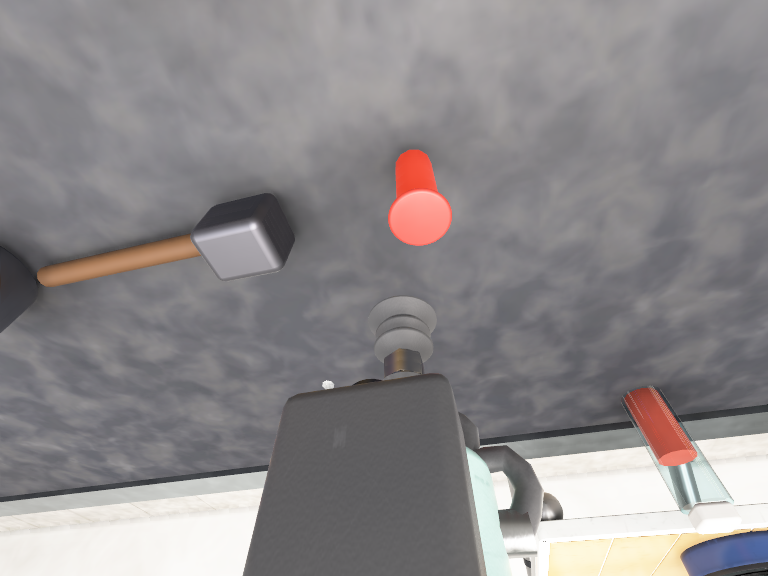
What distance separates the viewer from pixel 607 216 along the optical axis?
312mm

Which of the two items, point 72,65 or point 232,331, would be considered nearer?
point 72,65

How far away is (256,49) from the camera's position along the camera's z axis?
0.777 feet

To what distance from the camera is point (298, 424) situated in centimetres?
6.4

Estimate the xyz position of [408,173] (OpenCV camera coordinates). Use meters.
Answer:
(0.015, -0.071, 0.229)

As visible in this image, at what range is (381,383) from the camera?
2.61 inches

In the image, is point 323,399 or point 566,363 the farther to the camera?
point 566,363

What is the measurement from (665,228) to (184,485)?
779mm

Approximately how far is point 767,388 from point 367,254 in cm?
53.6

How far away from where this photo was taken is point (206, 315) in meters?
0.390

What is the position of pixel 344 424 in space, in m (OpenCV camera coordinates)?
(-0.007, 0.023, 0.062)

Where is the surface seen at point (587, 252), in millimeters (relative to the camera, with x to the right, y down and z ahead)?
(184, -32, 335)

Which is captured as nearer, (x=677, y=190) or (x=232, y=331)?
(x=677, y=190)

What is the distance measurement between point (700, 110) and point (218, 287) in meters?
0.417

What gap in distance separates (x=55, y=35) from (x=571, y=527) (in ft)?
2.522

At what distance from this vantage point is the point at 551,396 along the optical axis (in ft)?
1.574

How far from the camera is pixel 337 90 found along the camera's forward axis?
0.826 feet

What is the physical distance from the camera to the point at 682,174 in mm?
288

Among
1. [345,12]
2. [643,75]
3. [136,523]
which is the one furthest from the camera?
[136,523]

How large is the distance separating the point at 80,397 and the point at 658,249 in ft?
2.266

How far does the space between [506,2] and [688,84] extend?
0.452ft

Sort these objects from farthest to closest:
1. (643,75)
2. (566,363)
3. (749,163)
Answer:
1. (566,363)
2. (749,163)
3. (643,75)

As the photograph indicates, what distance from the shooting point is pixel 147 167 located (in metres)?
0.287
